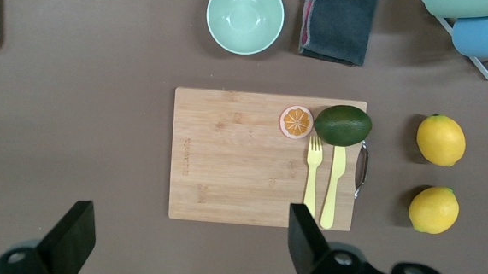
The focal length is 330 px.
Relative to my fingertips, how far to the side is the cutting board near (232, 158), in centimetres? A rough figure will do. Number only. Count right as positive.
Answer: 4
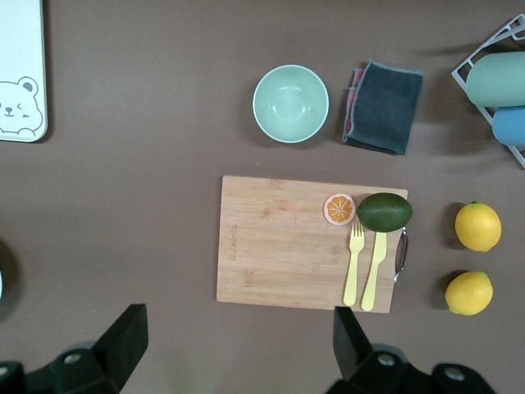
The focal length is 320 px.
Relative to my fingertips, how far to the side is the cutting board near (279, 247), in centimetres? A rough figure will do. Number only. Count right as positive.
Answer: 4
